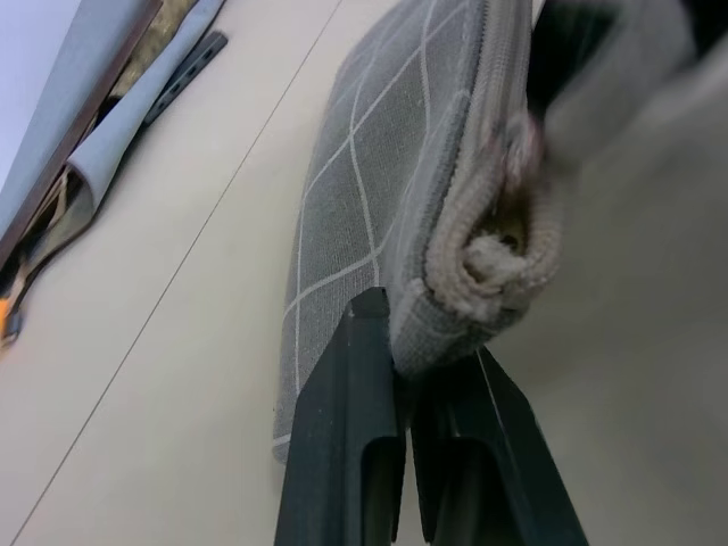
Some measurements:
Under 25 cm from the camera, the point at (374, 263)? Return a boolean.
True
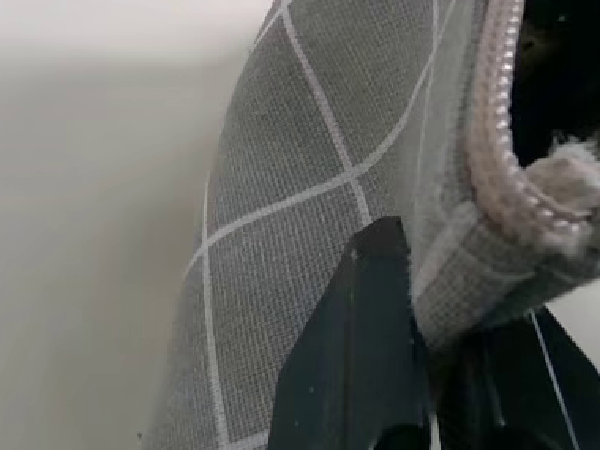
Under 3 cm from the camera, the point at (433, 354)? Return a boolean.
False
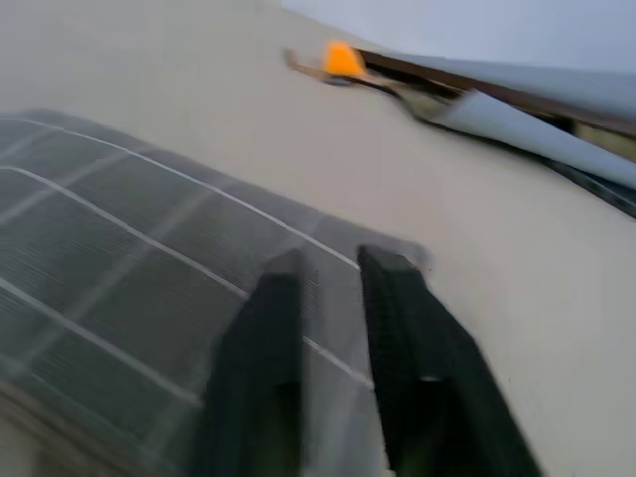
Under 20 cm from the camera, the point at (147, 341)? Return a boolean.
True
